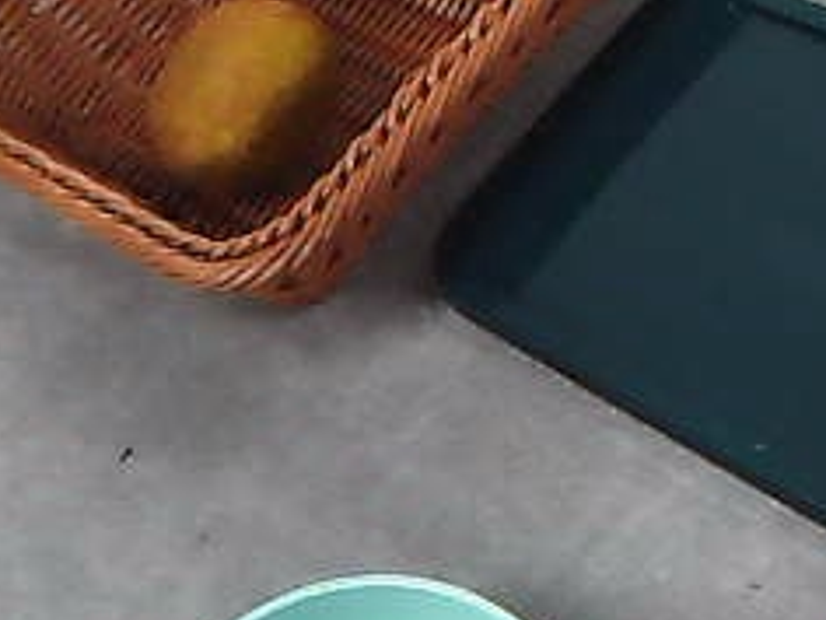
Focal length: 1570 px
When you look at this picture and think about how far things are from the camera, which would you say is nearer, the wicker basket at (85,26) or the golden oval fruit at (243,92)? the golden oval fruit
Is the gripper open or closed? The gripper isn't visible.
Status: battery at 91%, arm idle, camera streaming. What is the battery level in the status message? 91%
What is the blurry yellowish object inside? A brown woven basket.
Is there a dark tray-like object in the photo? Yes, there is a dark tray-like object on the right.
How wide is the golden oval fruit at (243,92) where the fingers would close on it? No need to be exact. Say it as you would aloud. fifty-five millimetres
